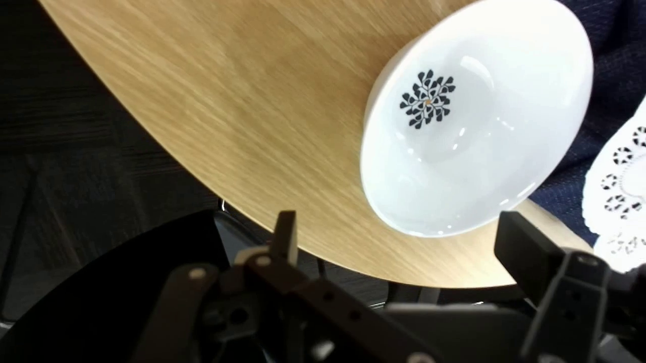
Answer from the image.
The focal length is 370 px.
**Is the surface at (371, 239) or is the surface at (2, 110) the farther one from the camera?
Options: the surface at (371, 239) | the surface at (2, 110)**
the surface at (2, 110)

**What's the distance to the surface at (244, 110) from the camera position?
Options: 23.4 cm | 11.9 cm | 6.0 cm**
23.4 cm

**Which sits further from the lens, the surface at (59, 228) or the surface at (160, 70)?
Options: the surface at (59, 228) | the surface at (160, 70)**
the surface at (59, 228)

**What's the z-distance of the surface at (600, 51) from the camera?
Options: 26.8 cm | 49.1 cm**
26.8 cm

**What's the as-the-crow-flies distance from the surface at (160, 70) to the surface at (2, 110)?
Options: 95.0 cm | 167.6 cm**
95.0 cm

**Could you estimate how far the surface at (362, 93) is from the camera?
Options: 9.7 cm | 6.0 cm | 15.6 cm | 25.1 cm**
25.1 cm

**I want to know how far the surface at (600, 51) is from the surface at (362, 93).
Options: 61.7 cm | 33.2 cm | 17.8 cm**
17.8 cm

